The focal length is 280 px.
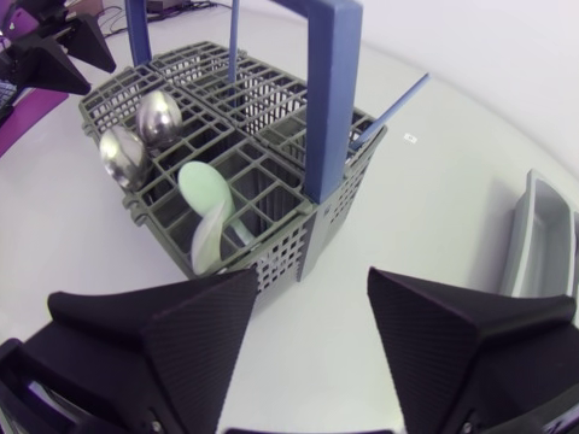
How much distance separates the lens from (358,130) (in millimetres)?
161

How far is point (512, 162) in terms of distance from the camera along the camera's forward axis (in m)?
0.342

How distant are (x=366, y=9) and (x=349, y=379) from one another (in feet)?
2.189

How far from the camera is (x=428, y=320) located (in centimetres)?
6.4

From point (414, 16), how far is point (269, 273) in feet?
1.907

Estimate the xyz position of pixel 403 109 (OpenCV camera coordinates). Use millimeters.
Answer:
(180, -172, 386)

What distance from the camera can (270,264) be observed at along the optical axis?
0.146 m

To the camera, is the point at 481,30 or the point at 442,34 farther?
the point at 442,34

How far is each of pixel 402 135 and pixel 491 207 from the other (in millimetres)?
160

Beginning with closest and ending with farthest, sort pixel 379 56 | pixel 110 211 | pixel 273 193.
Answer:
pixel 273 193, pixel 110 211, pixel 379 56

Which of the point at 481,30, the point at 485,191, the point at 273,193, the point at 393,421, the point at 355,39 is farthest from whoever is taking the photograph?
the point at 481,30

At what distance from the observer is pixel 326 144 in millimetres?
101

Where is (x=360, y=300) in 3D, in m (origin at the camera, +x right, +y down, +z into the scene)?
(0.059, 0.072, 0.222)

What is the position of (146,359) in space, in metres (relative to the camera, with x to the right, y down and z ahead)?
(-0.029, 0.028, 0.044)

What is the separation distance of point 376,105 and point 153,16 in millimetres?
827

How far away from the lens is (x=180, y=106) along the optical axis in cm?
16.9

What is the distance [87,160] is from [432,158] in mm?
472

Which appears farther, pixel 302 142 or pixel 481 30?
pixel 481 30

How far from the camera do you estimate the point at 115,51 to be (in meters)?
0.507

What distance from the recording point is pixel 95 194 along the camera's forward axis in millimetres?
268

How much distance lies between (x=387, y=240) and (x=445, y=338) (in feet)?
0.687

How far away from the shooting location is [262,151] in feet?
0.470
